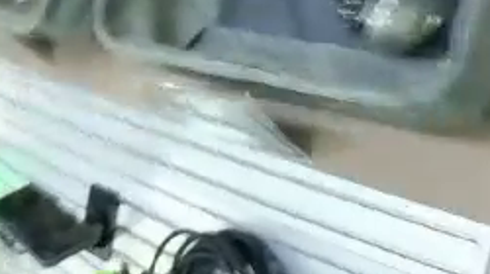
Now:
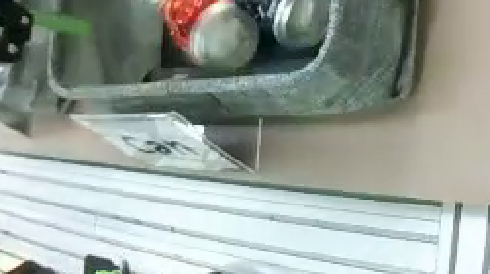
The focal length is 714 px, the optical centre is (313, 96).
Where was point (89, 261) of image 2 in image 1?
[94, 190]
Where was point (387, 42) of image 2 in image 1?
out of view
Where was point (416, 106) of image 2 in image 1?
out of view
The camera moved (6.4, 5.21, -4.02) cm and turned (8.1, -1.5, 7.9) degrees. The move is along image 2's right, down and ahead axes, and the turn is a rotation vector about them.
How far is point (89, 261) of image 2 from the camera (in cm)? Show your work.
Same point in image 1: (94, 190)
Lens distortion: too large to triangulate
Depth ≈ 83.1 cm
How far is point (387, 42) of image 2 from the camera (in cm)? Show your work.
Same point in image 1: out of view, so can't triangulate
Depth ≈ 39.3 cm
